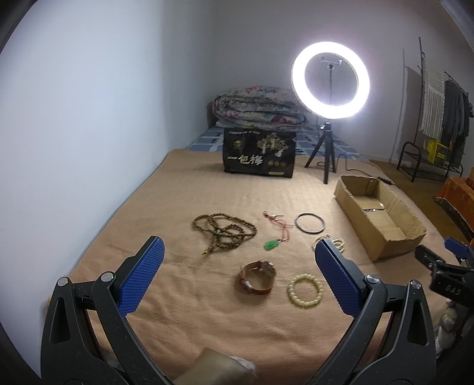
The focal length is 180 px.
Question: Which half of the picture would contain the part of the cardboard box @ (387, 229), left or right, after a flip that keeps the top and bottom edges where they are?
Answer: left

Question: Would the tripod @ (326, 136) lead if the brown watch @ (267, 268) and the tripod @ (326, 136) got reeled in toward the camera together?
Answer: no

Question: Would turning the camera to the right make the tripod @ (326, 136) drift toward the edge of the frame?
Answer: no

